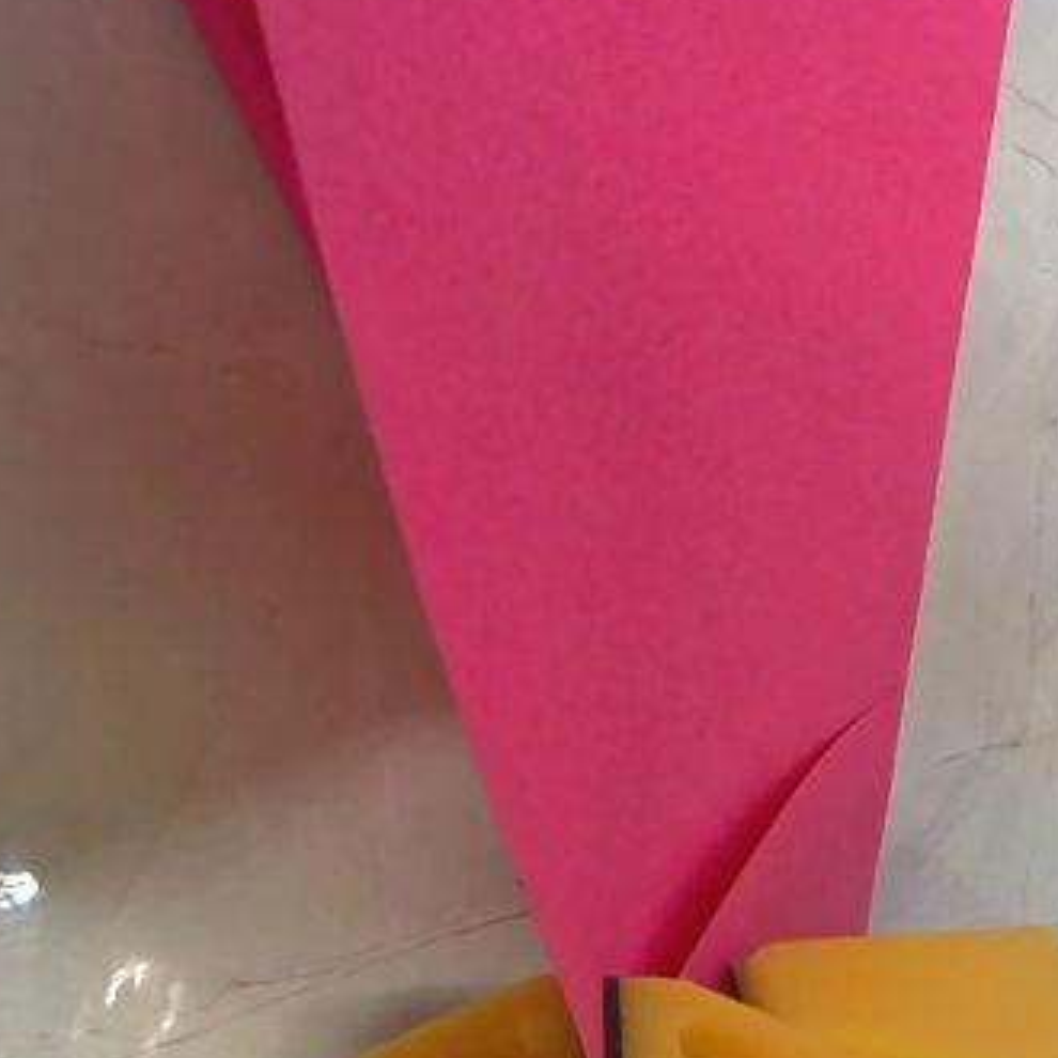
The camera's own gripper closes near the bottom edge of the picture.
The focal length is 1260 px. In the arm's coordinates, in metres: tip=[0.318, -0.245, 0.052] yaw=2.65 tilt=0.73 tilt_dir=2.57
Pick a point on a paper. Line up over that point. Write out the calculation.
Paper: at (639, 72)
Going straight down, the gripper lands at: (357, 825)
Gap right in the image ~ 0.028 m
Gap up in the image ~ 0.063 m
Image right, in the arm's axes = (cos(yaw), sin(yaw)) = (cos(2.65), sin(2.65)) = (-0.882, 0.472)
Image up, in the arm's axes = (-sin(yaw), cos(yaw)) = (-0.472, -0.882)
Move = gap right * image right + gap up * image up = 0.028 * (-0.882, 0.472) + 0.063 * (-0.472, -0.882) = (-0.054, -0.042) m
Target = tip + move = (0.318, -0.245) + (-0.054, -0.042) = (0.264, -0.287) m
Distance to move = sqrt((-0.054)**2 + (-0.042)**2) = 0.068 m
Lined up to begin with (within 0.02 m)? 0.068 >= 0.02, so no
